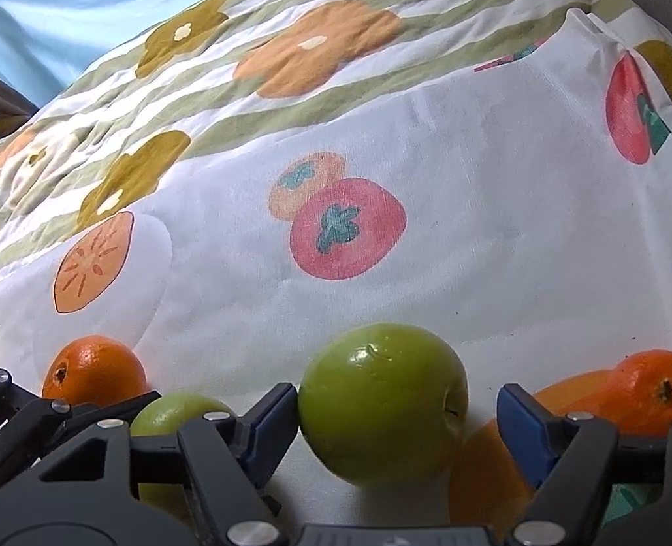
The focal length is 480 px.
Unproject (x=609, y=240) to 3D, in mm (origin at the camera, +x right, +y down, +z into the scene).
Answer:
(111, -14, 177)

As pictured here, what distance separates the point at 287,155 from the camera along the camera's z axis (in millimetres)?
288

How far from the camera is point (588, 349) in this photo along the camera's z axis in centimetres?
15.9

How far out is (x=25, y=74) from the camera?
1.36 m

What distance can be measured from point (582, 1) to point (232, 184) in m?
0.55

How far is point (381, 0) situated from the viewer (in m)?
0.75

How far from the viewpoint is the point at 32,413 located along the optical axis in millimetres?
141

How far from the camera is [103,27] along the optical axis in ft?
4.32

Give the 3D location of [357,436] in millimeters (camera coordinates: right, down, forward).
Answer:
(5, 41, 118)

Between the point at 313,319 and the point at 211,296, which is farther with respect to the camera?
the point at 211,296

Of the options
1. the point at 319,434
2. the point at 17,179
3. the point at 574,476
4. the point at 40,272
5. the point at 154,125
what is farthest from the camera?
the point at 17,179

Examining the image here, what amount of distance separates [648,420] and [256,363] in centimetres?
15.8

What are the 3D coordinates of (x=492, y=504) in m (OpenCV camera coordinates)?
(0.050, 0.077, 0.143)

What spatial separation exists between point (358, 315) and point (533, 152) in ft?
0.38

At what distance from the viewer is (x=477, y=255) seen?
0.655 feet

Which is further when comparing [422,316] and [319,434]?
[422,316]

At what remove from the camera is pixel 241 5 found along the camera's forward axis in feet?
3.11

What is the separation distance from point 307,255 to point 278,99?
503 mm

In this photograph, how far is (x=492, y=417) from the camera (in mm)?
160

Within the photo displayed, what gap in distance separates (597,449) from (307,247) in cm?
18.1

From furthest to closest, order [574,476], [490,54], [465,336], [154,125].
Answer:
1. [154,125]
2. [490,54]
3. [465,336]
4. [574,476]

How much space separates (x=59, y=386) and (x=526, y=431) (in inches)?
7.71

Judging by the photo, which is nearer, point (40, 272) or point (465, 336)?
point (465, 336)
